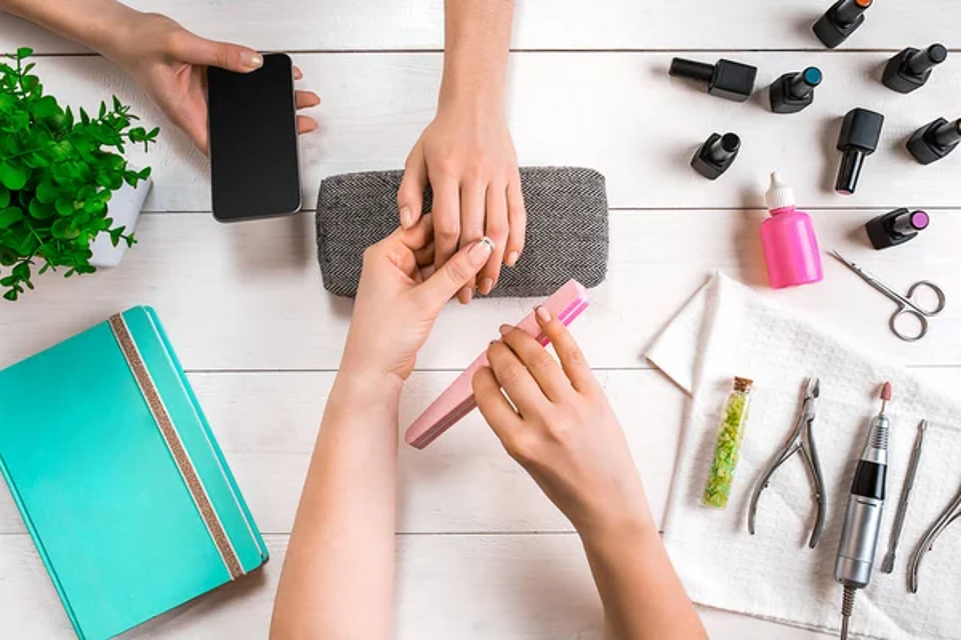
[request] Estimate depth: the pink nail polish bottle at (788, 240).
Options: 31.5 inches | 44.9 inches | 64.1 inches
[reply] 31.5 inches
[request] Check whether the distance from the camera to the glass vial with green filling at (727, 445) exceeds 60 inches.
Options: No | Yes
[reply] No
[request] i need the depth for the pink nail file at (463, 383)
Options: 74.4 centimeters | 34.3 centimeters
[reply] 74.4 centimeters
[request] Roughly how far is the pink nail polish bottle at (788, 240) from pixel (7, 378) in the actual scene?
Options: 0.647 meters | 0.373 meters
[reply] 0.647 meters
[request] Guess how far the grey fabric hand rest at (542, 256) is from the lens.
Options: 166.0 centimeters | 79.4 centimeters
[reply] 79.4 centimeters
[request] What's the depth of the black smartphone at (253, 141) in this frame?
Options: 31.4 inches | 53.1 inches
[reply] 31.4 inches
